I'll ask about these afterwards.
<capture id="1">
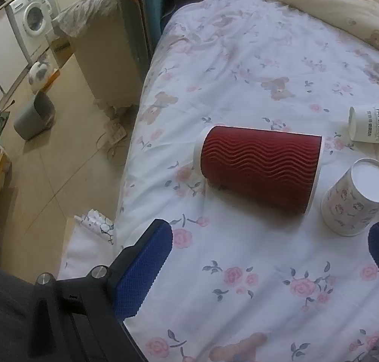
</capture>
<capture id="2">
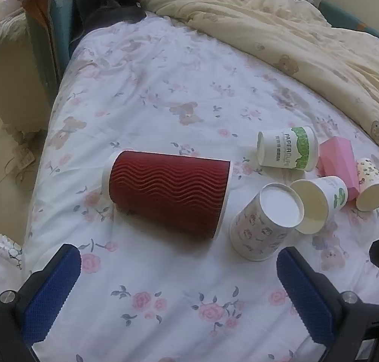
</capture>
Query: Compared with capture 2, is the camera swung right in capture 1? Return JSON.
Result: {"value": "no"}
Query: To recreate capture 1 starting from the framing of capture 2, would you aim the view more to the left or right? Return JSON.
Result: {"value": "left"}
